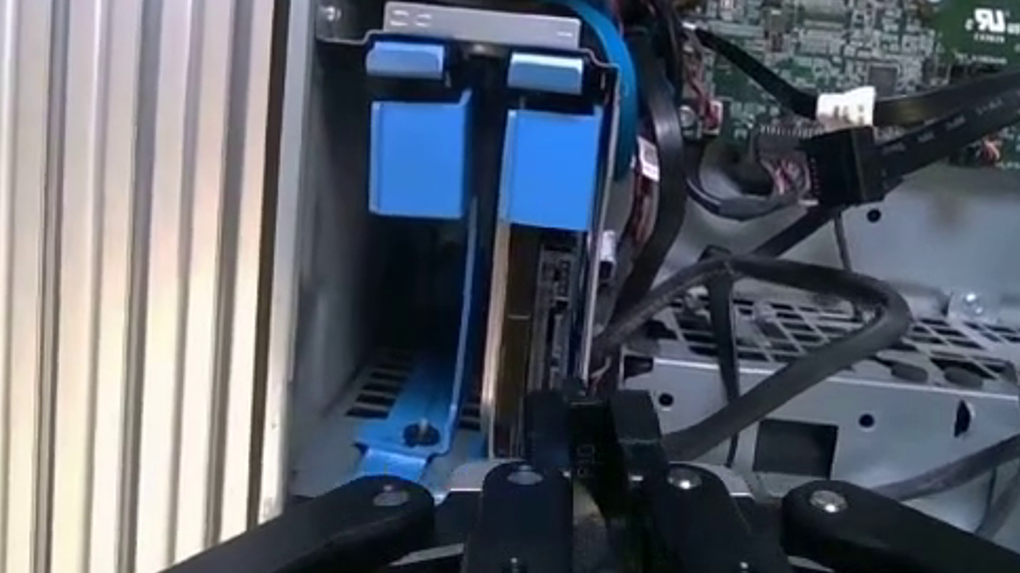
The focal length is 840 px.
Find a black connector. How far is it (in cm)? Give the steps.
Pixel: (844, 161)
Edge pixels: (835, 130), (853, 204)
Size in pixels = √((853 - 835)² + (204 - 130)²) = 76 px
Real size ≈ 1.4 cm
Depth = focal length · real size / size in pixels = 840 · 1.4 / 76 = 15.5 cm
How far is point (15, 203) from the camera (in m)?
0.357
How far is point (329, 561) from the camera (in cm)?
9.6
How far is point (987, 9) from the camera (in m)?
0.309
